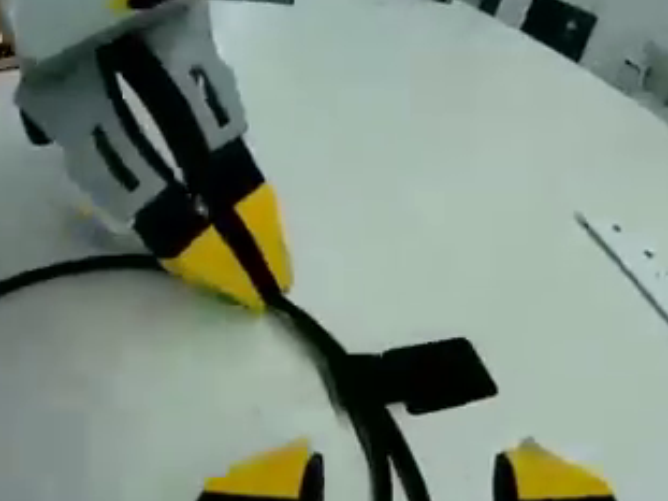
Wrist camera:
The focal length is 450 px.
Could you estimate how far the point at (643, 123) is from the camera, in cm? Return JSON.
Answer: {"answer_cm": 67.8}
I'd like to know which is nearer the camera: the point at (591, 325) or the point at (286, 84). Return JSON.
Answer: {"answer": "point at (591, 325)"}
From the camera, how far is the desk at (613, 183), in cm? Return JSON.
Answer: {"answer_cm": 40.3}
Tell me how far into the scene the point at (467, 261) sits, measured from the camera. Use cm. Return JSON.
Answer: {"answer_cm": 25.7}
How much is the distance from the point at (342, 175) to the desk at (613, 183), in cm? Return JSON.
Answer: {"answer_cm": 30.1}
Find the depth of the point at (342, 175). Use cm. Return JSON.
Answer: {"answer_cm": 30.3}
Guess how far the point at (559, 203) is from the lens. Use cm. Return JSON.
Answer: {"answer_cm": 33.9}
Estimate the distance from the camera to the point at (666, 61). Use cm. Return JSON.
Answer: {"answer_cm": 173.9}
